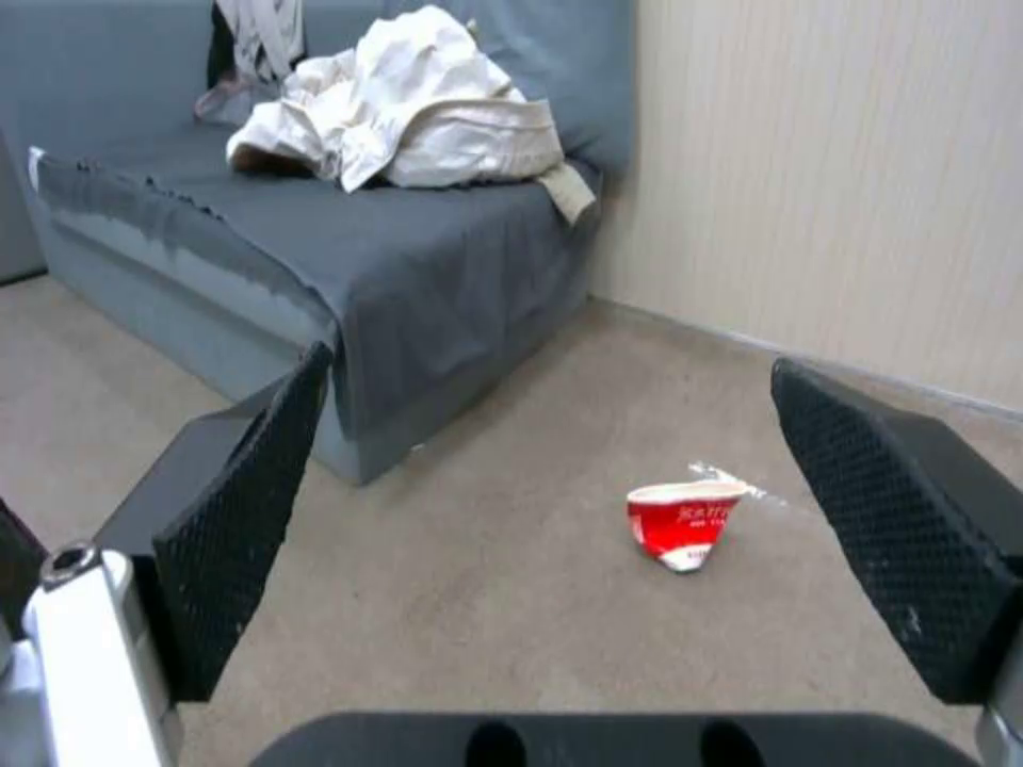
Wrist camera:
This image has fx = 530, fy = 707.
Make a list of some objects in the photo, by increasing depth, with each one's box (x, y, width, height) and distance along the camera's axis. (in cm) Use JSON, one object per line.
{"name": "crumpled red paper cup", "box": [627, 479, 122, 93], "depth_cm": 68.1}
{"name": "gray cloth", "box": [39, 125, 557, 311], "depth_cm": 74.5}
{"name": "gray sofa", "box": [0, 0, 633, 483], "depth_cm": 75.1}
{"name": "white jacket", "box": [227, 5, 368, 218], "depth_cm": 89.6}

